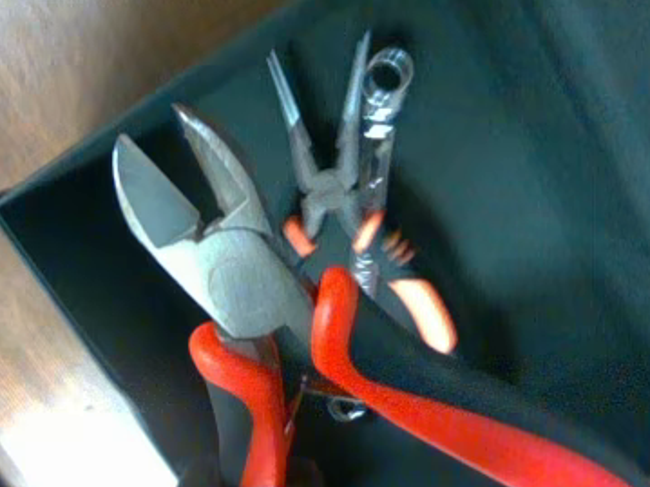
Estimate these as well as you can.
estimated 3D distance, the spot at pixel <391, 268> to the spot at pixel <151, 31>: 14.6 cm
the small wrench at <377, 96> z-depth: 24.7 cm
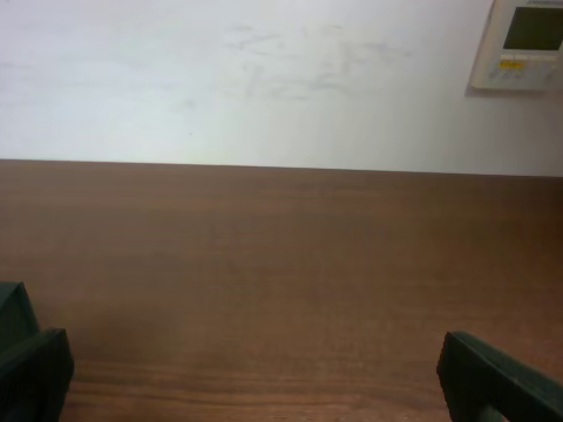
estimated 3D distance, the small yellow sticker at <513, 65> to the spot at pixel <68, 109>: 65.6 cm
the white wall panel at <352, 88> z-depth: 57.6 cm
